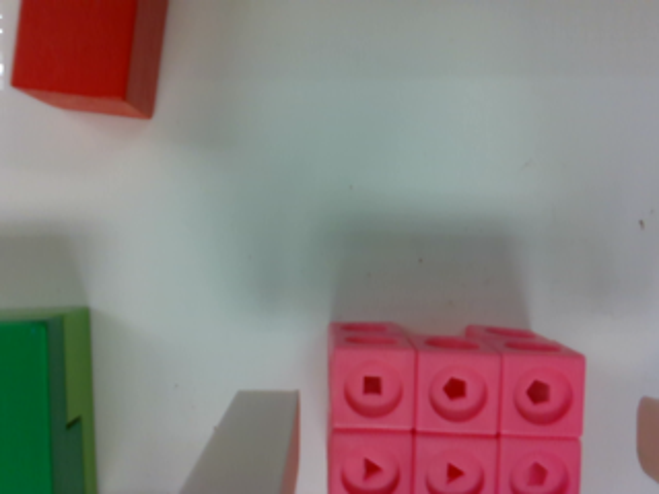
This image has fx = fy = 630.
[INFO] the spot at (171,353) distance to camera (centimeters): 19
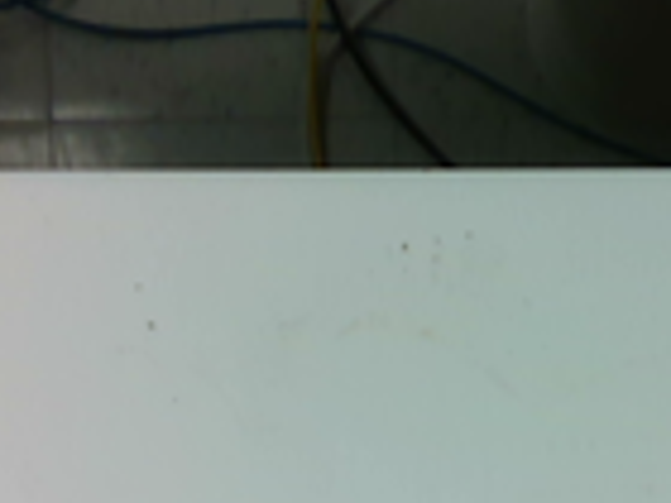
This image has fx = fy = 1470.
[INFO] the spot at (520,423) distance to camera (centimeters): 32
